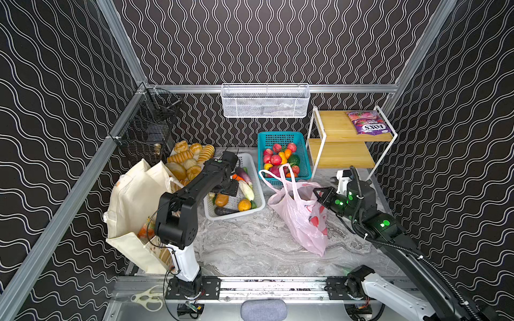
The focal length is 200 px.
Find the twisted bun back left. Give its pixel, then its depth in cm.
(180, 146), 118.0 cm
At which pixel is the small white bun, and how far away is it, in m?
(188, 163), 1.091 m
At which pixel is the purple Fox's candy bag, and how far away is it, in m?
(370, 122), 0.822 m
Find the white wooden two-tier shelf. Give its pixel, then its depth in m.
(337, 139), 0.805 m
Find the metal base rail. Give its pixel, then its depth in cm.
(307, 288), 76.9 cm
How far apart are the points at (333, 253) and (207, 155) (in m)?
0.816
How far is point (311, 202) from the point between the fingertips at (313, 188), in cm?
6.0
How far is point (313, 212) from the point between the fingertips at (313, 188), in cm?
10.6
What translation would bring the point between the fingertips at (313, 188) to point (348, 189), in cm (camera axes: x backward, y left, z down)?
19.3, -4.2, -1.8
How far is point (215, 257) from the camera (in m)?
0.843
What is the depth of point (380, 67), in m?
0.895
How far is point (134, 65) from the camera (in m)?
0.848
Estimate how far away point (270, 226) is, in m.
0.923
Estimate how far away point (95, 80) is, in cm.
66.1
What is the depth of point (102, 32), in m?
0.706
